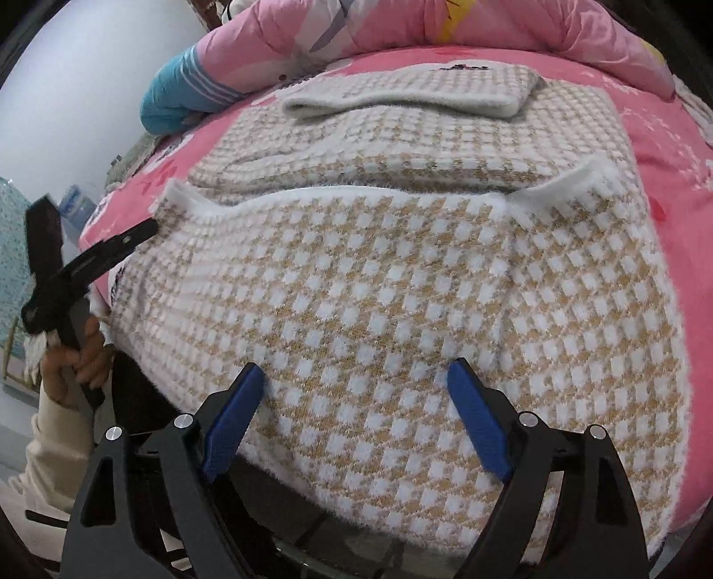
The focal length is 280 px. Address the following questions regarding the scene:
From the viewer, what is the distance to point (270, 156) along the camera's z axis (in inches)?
8.21

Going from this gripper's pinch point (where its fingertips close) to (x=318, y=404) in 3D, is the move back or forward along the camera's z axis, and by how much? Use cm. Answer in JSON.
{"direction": "back", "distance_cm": 2.5}

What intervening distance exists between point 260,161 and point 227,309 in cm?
14.3

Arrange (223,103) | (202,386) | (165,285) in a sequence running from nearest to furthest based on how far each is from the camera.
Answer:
(202,386), (165,285), (223,103)

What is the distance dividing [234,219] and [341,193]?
89 millimetres

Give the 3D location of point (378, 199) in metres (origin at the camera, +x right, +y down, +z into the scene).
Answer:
(0.013, -0.048, 0.131)

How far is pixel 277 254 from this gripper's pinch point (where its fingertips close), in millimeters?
71

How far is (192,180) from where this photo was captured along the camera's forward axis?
24.7 cm

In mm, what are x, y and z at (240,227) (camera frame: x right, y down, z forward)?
(-75, -45, 169)

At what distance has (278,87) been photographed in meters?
0.50

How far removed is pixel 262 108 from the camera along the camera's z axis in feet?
0.85

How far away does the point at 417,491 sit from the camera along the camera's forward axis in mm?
82

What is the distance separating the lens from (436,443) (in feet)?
0.29

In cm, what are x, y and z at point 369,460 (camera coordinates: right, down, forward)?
(0.6, 6.4, 9.3)

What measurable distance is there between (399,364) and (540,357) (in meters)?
0.06

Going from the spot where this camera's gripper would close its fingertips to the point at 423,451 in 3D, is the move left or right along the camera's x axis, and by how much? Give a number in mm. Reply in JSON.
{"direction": "right", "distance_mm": 26}

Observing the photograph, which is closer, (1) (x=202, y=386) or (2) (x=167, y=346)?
(1) (x=202, y=386)

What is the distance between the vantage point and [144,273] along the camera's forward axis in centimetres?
20.2

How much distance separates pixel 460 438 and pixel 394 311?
5.8 centimetres

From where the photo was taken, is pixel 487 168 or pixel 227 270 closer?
pixel 487 168

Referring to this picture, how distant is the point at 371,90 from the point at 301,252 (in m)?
0.17

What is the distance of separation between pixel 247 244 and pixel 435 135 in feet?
0.44

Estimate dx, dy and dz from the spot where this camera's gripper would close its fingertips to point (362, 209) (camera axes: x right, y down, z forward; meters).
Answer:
(0.004, -0.079, 0.003)

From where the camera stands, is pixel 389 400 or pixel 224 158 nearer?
pixel 389 400

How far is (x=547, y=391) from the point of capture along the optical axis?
0.273 ft

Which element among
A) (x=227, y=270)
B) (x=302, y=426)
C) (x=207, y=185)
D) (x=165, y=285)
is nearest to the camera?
(x=302, y=426)

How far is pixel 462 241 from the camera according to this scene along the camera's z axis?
0.12 m
